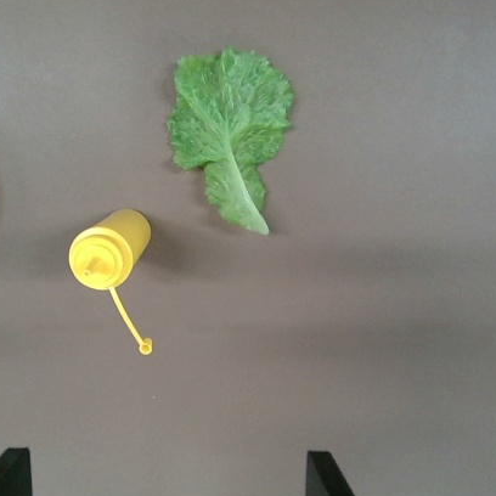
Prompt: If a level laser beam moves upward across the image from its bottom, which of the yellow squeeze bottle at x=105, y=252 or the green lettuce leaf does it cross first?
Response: the yellow squeeze bottle

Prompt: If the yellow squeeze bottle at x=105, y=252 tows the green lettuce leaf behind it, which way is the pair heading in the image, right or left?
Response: left

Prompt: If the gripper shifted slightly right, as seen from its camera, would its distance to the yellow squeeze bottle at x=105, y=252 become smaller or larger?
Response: larger

